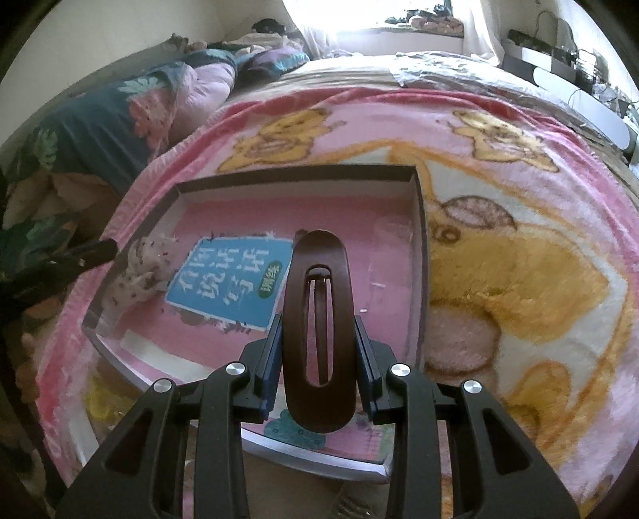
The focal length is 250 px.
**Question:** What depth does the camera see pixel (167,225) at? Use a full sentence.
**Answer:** The camera sees pixel (167,225) at a depth of 27.5 cm.

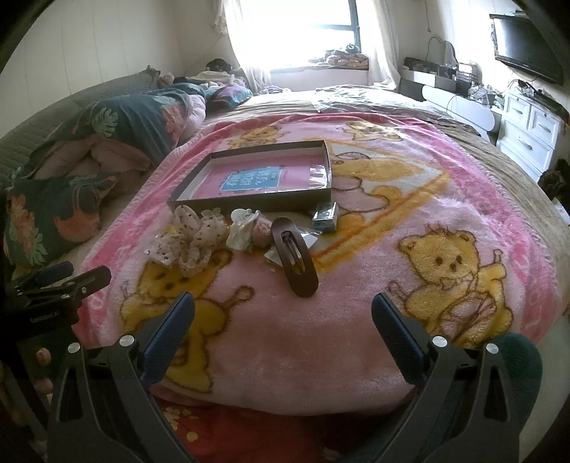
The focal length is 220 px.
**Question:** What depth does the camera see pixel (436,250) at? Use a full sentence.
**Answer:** The camera sees pixel (436,250) at a depth of 24.3 cm.

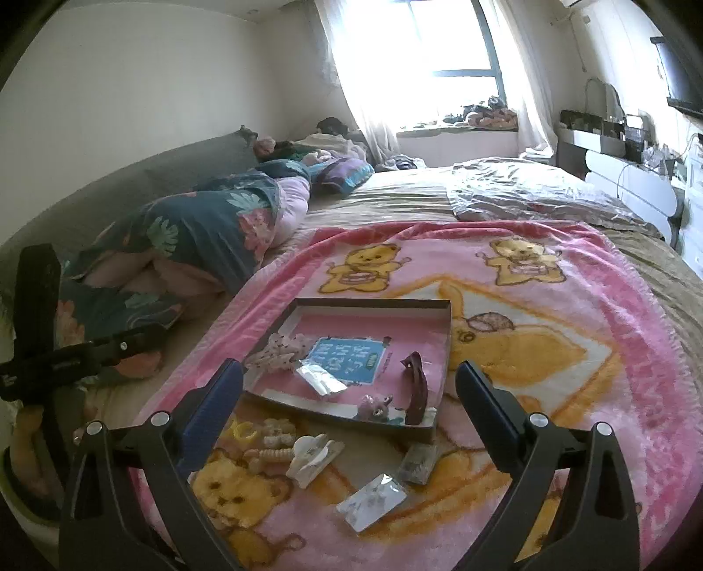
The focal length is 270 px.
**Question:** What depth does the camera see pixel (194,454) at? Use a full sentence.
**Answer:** The camera sees pixel (194,454) at a depth of 6.5 cm.

